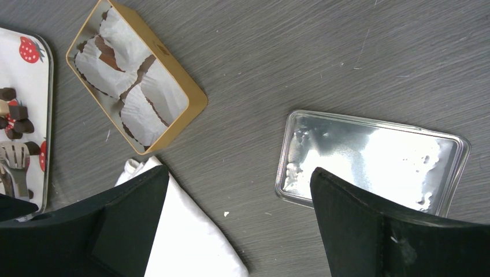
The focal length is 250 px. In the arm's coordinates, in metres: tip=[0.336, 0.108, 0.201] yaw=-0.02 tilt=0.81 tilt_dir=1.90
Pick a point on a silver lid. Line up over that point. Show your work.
Silver lid: at (369, 158)
Where the gripper would land: (288, 137)
Gap right in the image ≈ 0.097 m
Gap up in the image ≈ -0.021 m
Image right, in the arm's axes = (cos(yaw), sin(yaw)) = (cos(-0.02), sin(-0.02)) = (1.000, -0.020)
Image up, in the arm's axes = (-sin(yaw), cos(yaw)) = (0.020, 1.000)
Move = gap right * image right + gap up * image up = 0.097 * (1.000, -0.020) + (-0.021) * (0.020, 1.000) = (0.097, -0.023) m
New position = tip + move = (0.336, 0.108) + (0.097, -0.023) = (0.433, 0.085) m
Length of the move = sqrt(0.097^2 + (-0.023)^2) = 0.100 m
Lined up before the move (within 0.02 m)? 0.100 >= 0.02, so no
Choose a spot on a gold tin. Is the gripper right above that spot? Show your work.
Gold tin: at (173, 126)
Where the gripper would land: (288, 137)
Gap right in the image ≈ -0.142 m
Gap up in the image ≈ 0.015 m
Image right, in the arm's axes = (cos(yaw), sin(yaw)) = (cos(-0.02), sin(-0.02)) = (1.000, -0.020)
Image up, in the arm's axes = (-sin(yaw), cos(yaw)) = (0.020, 1.000)
Move = gap right * image right + gap up * image up = -0.142 * (1.000, -0.020) + 0.015 * (0.020, 1.000) = (-0.142, 0.018) m
New position = tip + move = (0.336, 0.108) + (-0.142, 0.018) = (0.194, 0.126) m
Length of the move = sqrt((-0.142)^2 + 0.018^2) = 0.143 m
Lined up (within 0.02 m)? 0.143 >= 0.02, so no
